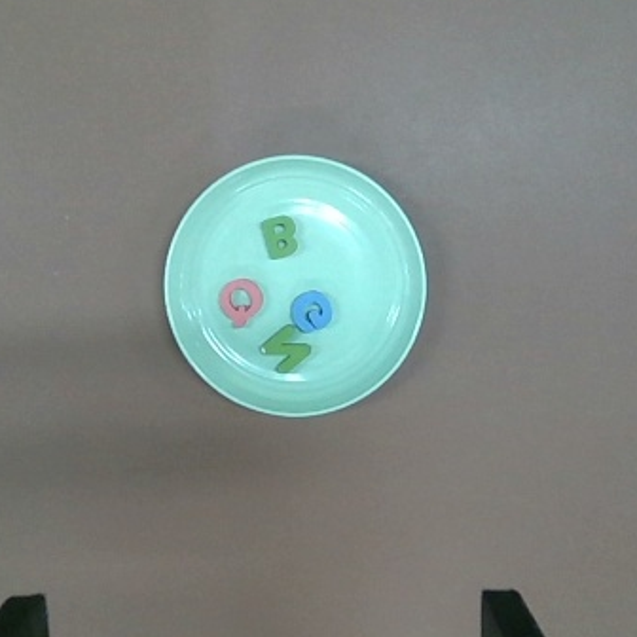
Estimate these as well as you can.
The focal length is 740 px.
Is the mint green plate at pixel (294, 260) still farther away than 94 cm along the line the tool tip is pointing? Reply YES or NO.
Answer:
NO
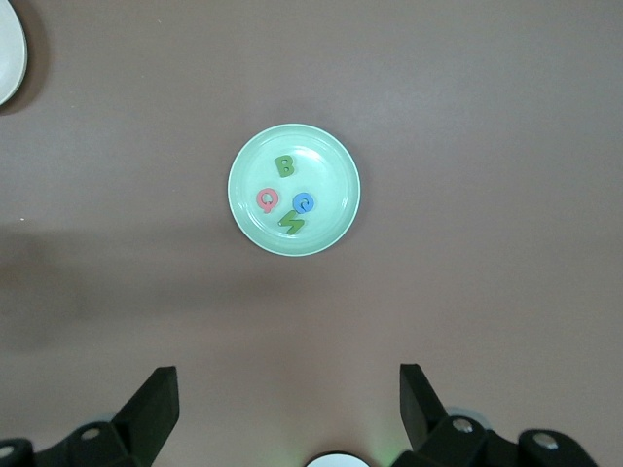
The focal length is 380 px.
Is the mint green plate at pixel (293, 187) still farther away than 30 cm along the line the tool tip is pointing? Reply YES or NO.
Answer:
YES
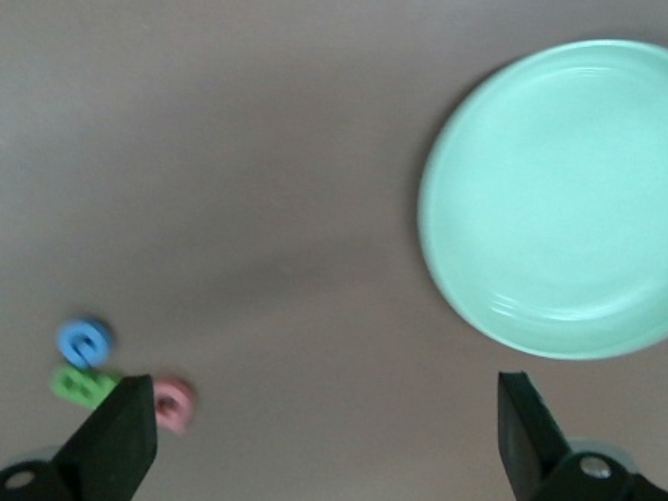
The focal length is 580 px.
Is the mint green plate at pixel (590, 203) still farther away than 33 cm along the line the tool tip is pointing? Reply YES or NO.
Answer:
NO
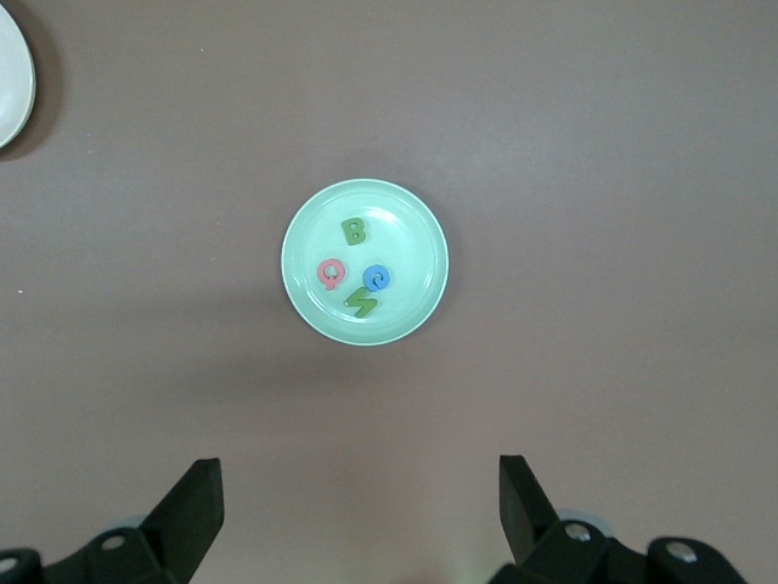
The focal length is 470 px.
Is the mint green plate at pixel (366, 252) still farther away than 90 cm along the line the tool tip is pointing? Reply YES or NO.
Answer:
NO
